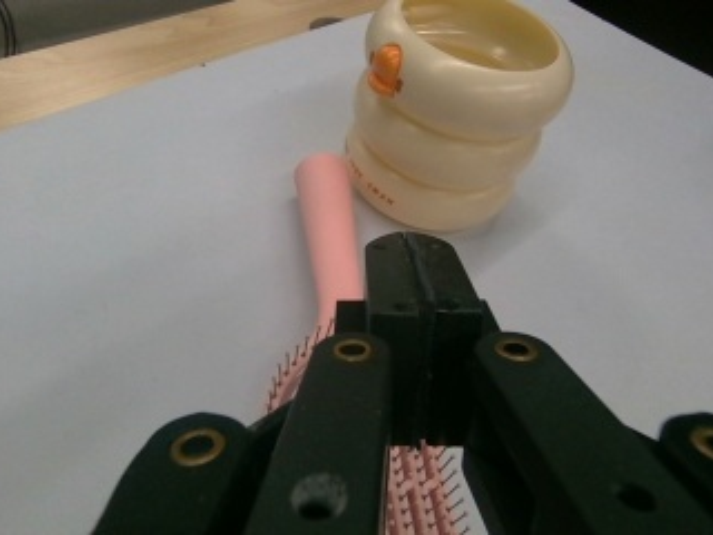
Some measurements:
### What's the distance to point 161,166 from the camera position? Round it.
28 cm

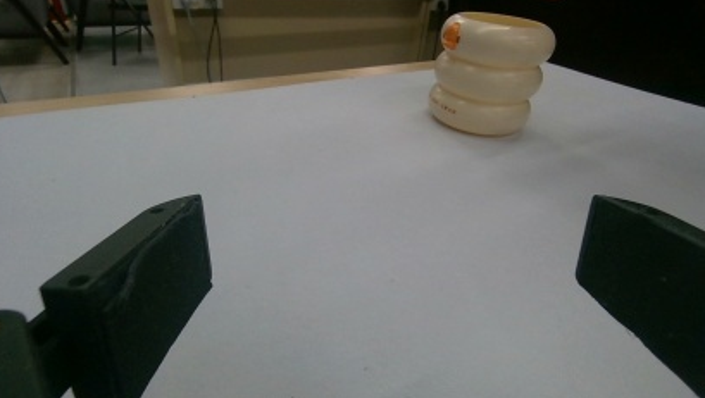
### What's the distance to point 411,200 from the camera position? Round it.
27 cm

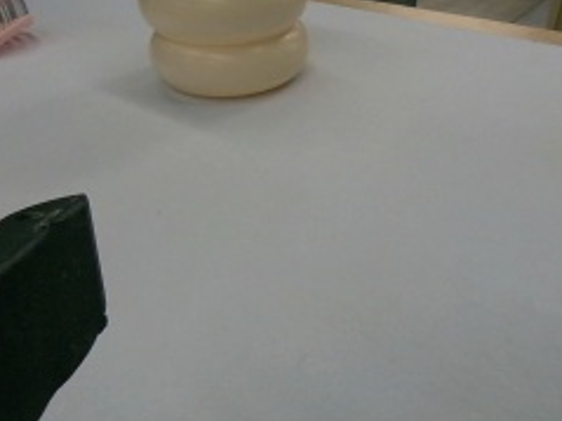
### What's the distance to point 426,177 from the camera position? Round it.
24 cm

